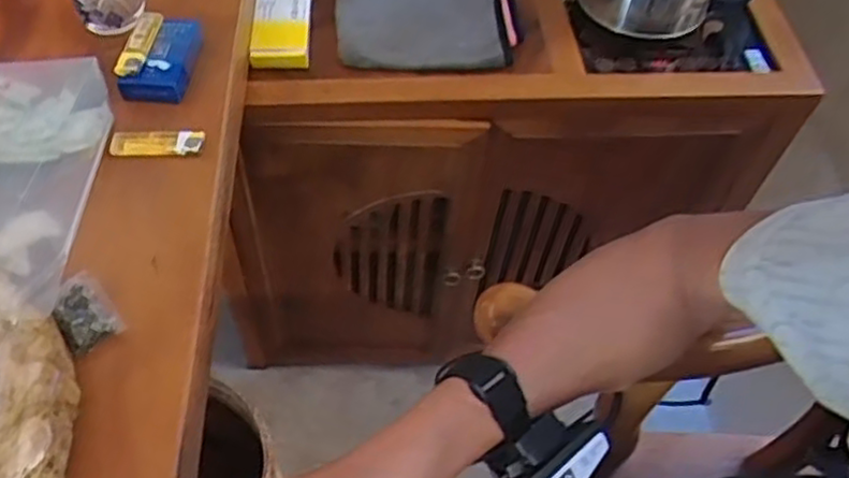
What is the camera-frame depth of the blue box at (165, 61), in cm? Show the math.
Edges: (195, 20), (132, 100)
Actual size across the line of sight ≈ 9.5 cm
Size in pixels = √((195 − 132)² + (100 − 20)²) = 102 px
Focal length ≈ 750 px
Depth = focal length × actual size / size in pixels = 750 × 9.5 / 102 = 69.9 cm
